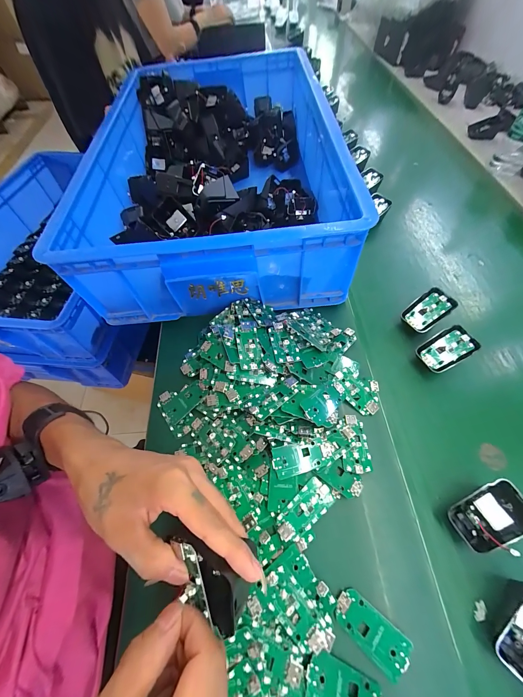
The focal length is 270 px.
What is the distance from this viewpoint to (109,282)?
352 millimetres

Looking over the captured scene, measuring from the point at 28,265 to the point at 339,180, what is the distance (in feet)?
2.60

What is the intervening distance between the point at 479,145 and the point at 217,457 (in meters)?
1.00

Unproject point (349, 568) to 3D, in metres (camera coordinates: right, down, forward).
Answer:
(0.084, 0.211, 0.258)

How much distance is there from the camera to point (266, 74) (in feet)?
2.24

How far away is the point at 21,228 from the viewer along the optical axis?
2.547ft

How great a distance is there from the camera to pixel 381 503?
11.27 inches

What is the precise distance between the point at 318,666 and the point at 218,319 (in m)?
0.36

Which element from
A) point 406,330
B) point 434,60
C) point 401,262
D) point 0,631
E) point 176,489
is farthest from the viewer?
point 434,60

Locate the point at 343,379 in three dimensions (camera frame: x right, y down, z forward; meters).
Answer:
(0.104, 0.039, 0.340)

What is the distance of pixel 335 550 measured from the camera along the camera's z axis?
265 millimetres

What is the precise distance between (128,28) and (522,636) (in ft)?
5.00

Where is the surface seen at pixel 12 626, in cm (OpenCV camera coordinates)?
(-25.2, 28.1, 27.3)

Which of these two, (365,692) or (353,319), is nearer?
(365,692)

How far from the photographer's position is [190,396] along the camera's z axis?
35.2 centimetres

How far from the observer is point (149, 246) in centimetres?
30.3

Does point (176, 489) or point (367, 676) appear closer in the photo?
point (176, 489)

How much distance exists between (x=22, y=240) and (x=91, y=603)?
3.013ft

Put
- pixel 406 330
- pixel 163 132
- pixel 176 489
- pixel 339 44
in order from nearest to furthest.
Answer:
pixel 176 489 → pixel 406 330 → pixel 163 132 → pixel 339 44

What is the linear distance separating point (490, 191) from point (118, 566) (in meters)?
1.00

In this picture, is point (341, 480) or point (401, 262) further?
point (401, 262)

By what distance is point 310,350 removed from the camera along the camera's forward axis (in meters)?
0.34

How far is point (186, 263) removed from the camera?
31.2 centimetres
